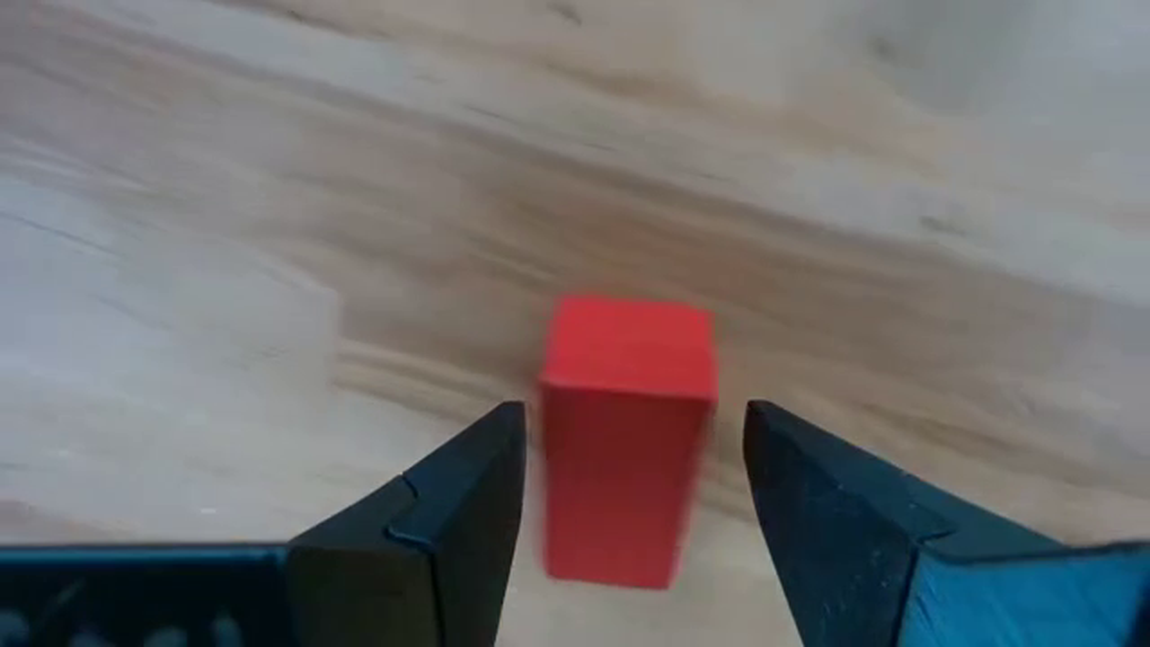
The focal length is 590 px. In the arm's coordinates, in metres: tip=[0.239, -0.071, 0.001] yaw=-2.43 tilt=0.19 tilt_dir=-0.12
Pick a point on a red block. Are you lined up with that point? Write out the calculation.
Red block: at (629, 367)
Where the gripper would land: (643, 424)
Gap right in the picture ≈ -0.002 m
Gap up in the picture ≈ 0.013 m
Picture right, in the arm's axes = (cos(yaw), sin(yaw)) = (cos(-2.43), sin(-2.43)) = (-0.757, -0.653)
Picture up, in the arm's axes = (-sin(yaw), cos(yaw)) = (0.653, -0.757)
Move = gap right × picture right + gap up × picture up = -0.002 × (-0.757, -0.653) + 0.013 × (0.653, -0.757) = (0.010, -0.009) m
Target = tip + move = (0.239, -0.071) + (0.010, -0.009) = (0.249, -0.080) m
Distance to move = √(0.010² + (-0.009)²) = 0.013 m
Lined up (within 0.02 m)? 0.013 < 0.02, so yes
